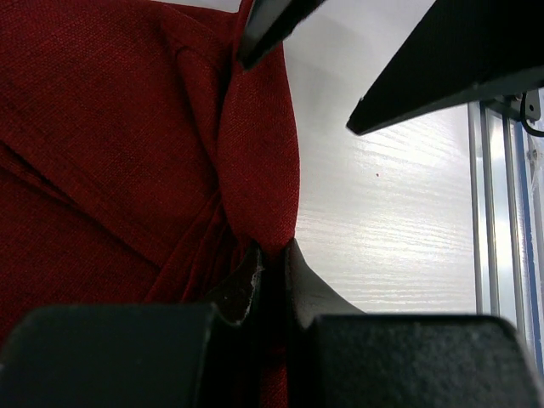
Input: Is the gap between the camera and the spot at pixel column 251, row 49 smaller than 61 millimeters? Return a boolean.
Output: False
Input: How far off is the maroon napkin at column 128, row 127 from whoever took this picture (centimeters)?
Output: Its depth is about 13.6 centimeters.
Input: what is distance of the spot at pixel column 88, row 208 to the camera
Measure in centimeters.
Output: It's roughly 12.4 centimeters from the lens.
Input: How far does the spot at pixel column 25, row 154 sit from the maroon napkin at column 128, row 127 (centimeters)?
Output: Straight line: 3.7 centimeters.
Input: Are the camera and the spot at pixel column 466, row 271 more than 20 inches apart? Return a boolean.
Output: False
